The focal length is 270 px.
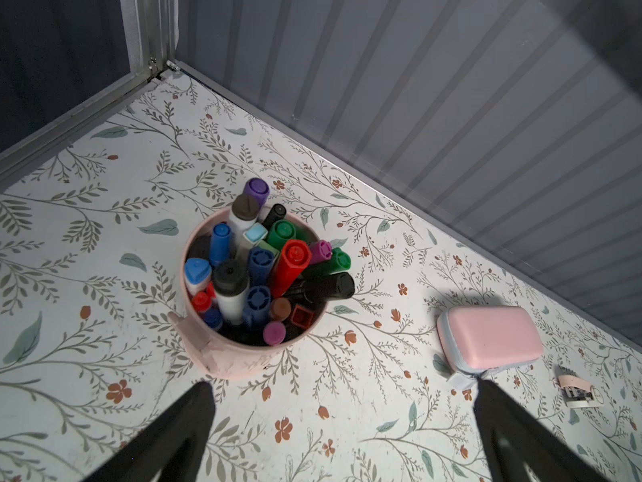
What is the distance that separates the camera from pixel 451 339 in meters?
0.32

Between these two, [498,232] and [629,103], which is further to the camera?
[498,232]

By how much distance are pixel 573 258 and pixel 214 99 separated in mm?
661

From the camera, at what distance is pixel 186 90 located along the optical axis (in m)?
0.37

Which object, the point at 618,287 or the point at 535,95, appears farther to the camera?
the point at 618,287

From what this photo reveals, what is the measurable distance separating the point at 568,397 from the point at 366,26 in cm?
57.5

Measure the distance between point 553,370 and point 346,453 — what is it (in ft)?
1.26

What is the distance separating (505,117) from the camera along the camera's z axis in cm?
34.2

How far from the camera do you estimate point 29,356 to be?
0.653 ft

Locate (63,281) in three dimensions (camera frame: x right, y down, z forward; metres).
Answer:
(-0.198, 0.029, 0.226)

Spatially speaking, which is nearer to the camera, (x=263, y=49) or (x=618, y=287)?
(x=263, y=49)

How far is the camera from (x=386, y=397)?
27.8cm

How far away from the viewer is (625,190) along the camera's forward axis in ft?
1.17

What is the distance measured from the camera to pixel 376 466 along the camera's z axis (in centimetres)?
24.5

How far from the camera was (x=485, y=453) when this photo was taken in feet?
0.28

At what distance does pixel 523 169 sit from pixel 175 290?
1.563 ft

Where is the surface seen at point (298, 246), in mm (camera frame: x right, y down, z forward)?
(-11, 3, 146)
